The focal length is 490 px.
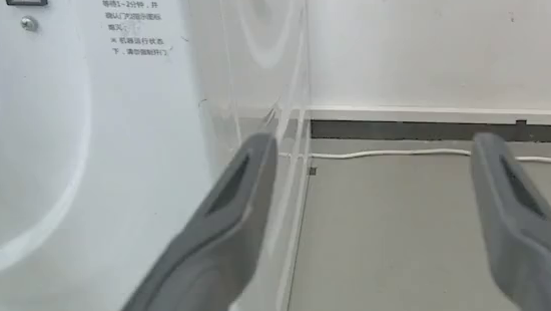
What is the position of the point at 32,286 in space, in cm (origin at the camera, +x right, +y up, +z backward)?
(-18.6, -10.0, -42.0)

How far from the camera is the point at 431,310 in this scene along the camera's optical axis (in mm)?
632

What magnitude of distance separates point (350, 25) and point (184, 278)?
0.774 metres

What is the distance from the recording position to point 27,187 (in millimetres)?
381

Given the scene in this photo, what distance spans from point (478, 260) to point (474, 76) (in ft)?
1.049

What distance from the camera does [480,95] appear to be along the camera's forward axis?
0.826 metres

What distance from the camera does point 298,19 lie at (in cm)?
67.1

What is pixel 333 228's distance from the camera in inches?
30.16

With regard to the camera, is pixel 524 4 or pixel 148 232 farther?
pixel 524 4

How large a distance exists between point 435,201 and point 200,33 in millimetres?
608

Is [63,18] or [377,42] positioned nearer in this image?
[63,18]

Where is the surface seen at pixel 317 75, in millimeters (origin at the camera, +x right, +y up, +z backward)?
(73, 143, -870)

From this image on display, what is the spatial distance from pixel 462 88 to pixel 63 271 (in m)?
0.674

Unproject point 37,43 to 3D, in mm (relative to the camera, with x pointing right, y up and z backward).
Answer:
(-138, 66, -307)

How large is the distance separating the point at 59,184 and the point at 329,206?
0.495 metres

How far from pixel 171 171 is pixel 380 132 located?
64.1 centimetres

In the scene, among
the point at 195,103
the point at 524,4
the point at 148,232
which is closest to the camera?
the point at 195,103

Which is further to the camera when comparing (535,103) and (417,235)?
(535,103)

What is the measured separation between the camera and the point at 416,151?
87.8 cm

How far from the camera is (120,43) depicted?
0.274 metres

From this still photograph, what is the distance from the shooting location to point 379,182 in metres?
0.835

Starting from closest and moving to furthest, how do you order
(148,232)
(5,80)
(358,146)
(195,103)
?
(195,103), (5,80), (148,232), (358,146)

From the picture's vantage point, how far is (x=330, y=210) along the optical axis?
79.5 cm
